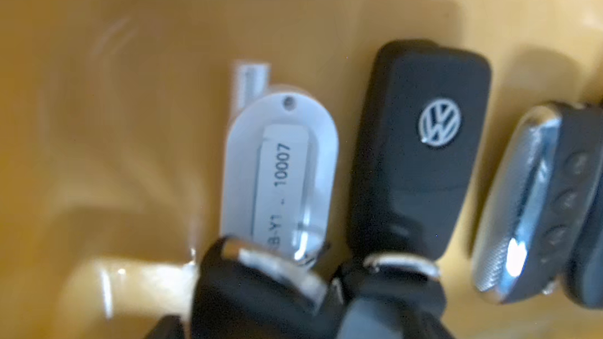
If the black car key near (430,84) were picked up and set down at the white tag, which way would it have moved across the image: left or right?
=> left
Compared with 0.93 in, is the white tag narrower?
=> yes
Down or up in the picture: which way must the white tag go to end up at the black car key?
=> up
